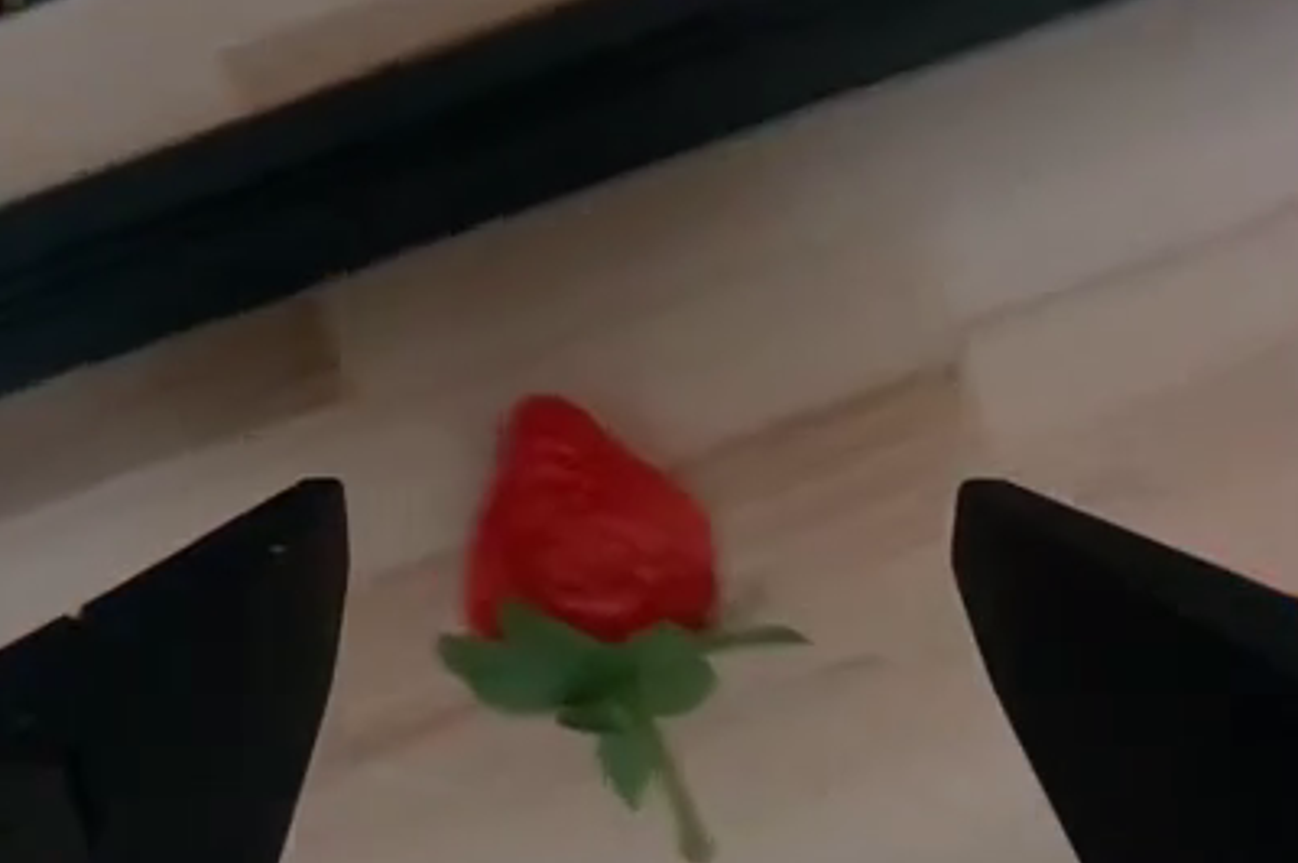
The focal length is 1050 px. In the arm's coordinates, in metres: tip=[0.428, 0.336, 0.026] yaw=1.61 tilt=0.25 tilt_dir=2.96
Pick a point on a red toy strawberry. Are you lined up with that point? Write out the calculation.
Red toy strawberry: pixel (588, 533)
Where the gripper would land: (651, 520)
Offset right in the picture: about -0.007 m
Offset up in the picture: about -0.002 m
Picture right, in the arm's axes = (cos(yaw), sin(yaw)) = (cos(1.61), sin(1.61)) = (-0.039, 0.999)
Picture up, in the arm's axes = (-sin(yaw), cos(yaw)) = (-0.999, -0.039)
Move = offset right * picture right + offset up * picture up = -0.007 * (-0.039, 0.999) + (-0.002) * (-0.999, -0.039) = (0.002, -0.007) m
Goal = tip + move = (0.428, 0.336) + (0.002, -0.007) = (0.430, 0.329) m
Length of the move = sqrt(0.002^2 + (-0.007)^2) = 0.007 m
Lined up (within 0.02 m)? 0.007 < 0.02, so yes
